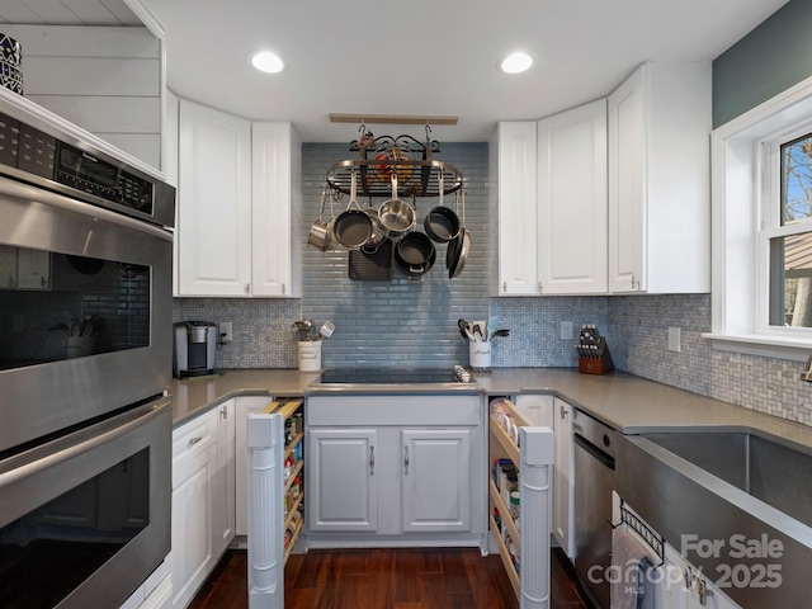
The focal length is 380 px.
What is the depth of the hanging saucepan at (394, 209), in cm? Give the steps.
Edge pixels: (391, 176), (414, 225)
Actual span ≈ 29.0 cm
Span in the image = √((414 − 391)² + (225 − 176)²) = 54 px
Distance = focal length × actual span ÷ span in the image = 380 × 29.0 ÷ 54 = 204.1 cm
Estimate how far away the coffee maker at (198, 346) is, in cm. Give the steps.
Edge pixels: (195, 320), (195, 376)
Actual span ≈ 31.5 cm
Span in the image = 376 − 320 = 56 px
Distance = focal length × actual span ÷ span in the image = 380 × 31.5 ÷ 56 = 213.8 cm
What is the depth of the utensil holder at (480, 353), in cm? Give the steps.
Edge pixels: (480, 341), (480, 371)
Actual span ≈ 18.9 cm
Span in the image = 371 − 341 = 30 px
Distance = focal length × actual span ÷ span in the image = 380 × 18.9 ÷ 30 = 239.4 cm
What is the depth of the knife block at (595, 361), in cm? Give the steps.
Edge pixels: (578, 361), (612, 362)
Actual span ≈ 20.8 cm
Span in the image = √((612 − 578)² + (362 − 361)²) = 34 px
Distance = focal length × actual span ÷ span in the image = 380 × 20.8 ÷ 34 = 232.5 cm
